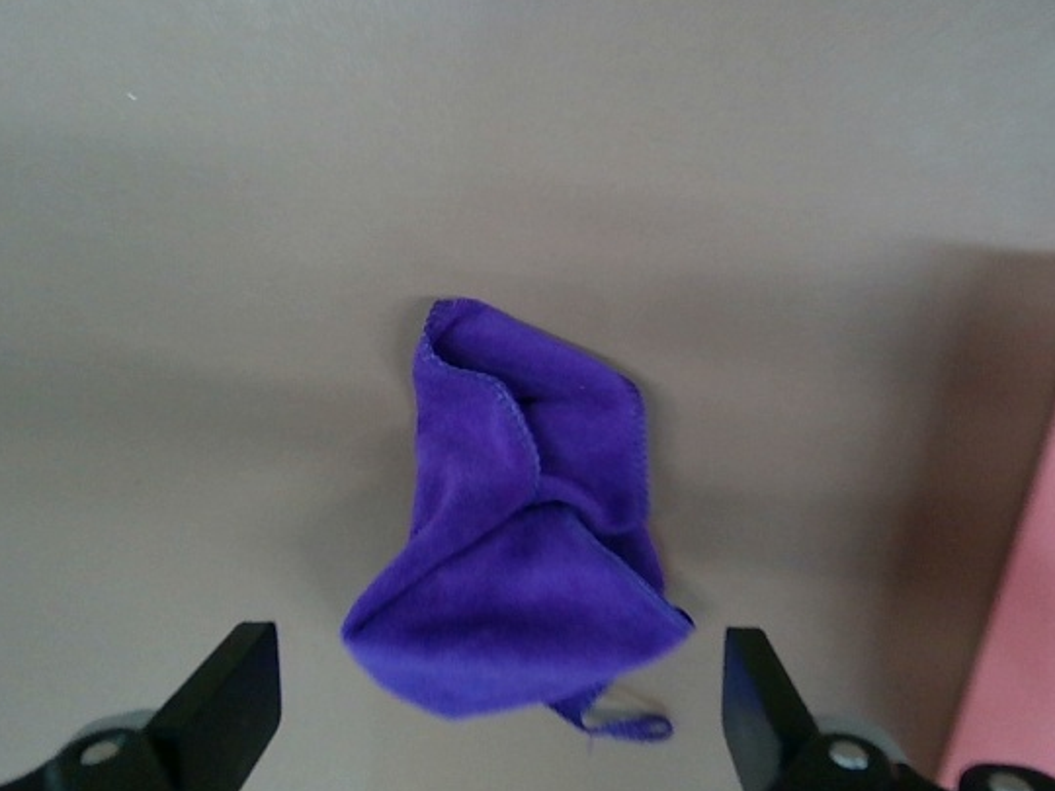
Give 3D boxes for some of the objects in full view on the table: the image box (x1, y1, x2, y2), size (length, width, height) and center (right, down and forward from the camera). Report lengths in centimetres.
purple cloth: [342, 299, 694, 740], [18.2, 12.7, 6.9], [0.6, 6.8, 29.7] cm

